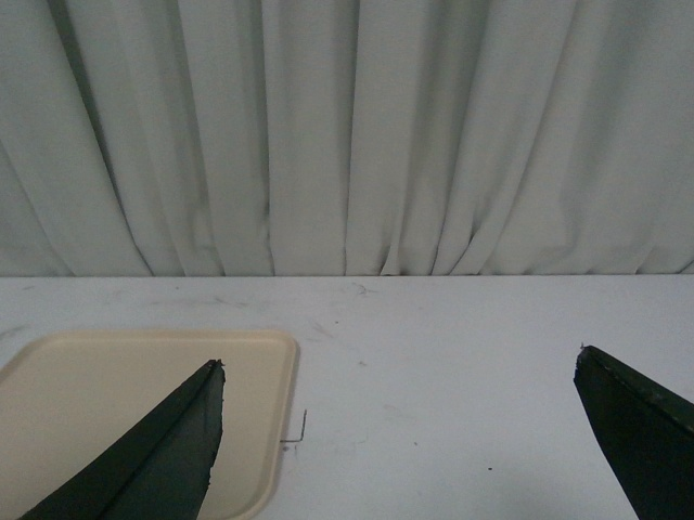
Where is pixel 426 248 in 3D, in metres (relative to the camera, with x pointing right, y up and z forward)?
(0.108, 0.023, 0.589)

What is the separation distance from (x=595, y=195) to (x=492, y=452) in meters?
0.346

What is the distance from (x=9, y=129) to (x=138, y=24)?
0.200 meters

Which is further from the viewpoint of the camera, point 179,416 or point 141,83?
point 141,83

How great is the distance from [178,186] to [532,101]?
0.415m

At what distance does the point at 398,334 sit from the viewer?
1.690ft

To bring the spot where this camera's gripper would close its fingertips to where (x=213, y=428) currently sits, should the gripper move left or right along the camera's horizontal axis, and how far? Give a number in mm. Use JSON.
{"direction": "left", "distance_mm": 36}

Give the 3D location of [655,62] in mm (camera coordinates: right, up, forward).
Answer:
(318, 210, 441)

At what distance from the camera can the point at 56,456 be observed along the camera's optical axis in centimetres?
37.5

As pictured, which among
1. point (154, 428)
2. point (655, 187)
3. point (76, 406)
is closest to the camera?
point (154, 428)

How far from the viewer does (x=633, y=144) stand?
0.493 metres

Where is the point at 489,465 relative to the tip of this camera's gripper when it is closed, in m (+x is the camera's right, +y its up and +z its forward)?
(0.114, -0.149, 0.267)

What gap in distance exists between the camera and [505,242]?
1.904ft

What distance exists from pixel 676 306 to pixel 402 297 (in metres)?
0.356

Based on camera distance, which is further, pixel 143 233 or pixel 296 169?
pixel 143 233

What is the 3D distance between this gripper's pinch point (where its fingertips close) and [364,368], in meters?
0.378

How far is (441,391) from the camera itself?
438mm

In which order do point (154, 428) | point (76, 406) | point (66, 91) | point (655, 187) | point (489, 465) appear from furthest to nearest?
1. point (655, 187)
2. point (66, 91)
3. point (76, 406)
4. point (489, 465)
5. point (154, 428)

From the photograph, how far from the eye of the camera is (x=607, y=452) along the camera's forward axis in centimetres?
8.9

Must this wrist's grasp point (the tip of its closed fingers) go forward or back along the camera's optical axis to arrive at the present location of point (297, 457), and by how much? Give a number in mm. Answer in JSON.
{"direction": "forward", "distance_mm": 273}

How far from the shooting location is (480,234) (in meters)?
0.563

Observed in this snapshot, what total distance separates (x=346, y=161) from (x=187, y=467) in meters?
0.455

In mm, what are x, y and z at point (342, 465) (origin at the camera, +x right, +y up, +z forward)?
(-5, -171, 368)

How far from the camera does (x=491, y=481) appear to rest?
355 millimetres

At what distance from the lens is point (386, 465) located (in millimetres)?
368

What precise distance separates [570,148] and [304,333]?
38.2 centimetres
